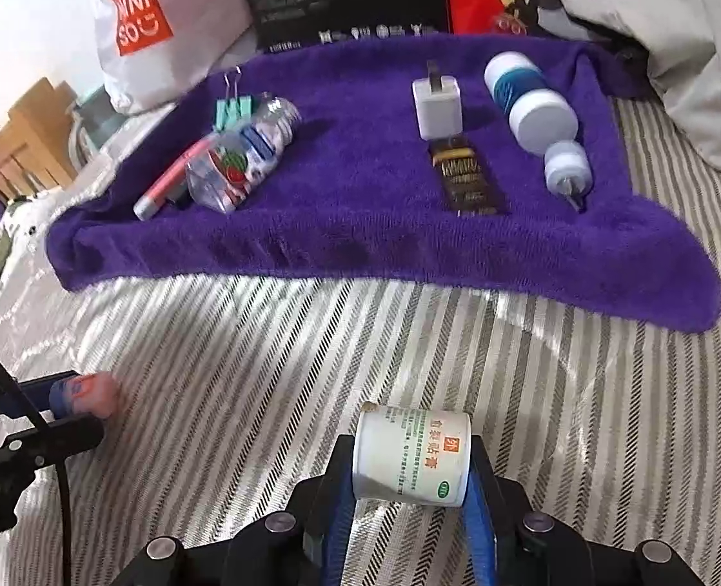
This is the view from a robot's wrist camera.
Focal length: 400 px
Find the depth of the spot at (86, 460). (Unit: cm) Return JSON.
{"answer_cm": 16.6}
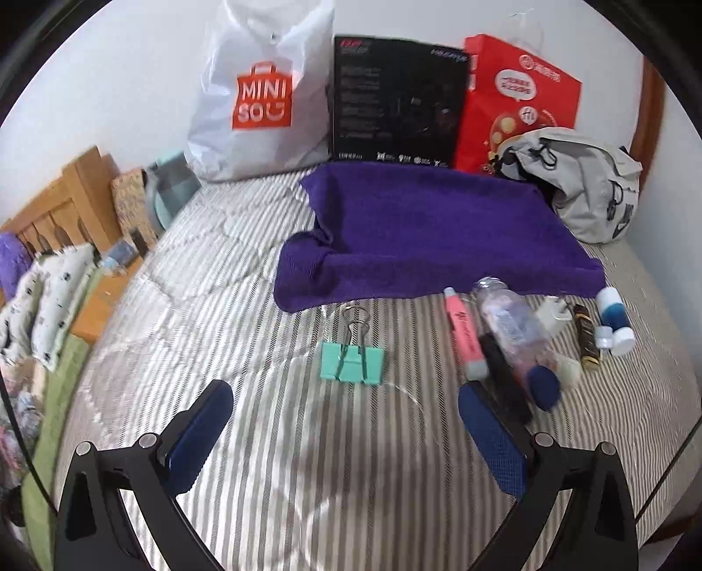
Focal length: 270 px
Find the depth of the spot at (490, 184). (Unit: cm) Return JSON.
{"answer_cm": 34.3}
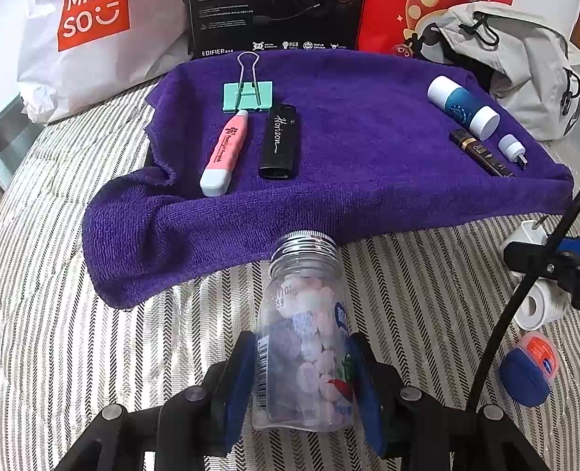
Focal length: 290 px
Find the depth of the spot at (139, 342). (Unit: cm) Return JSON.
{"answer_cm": 12.0}
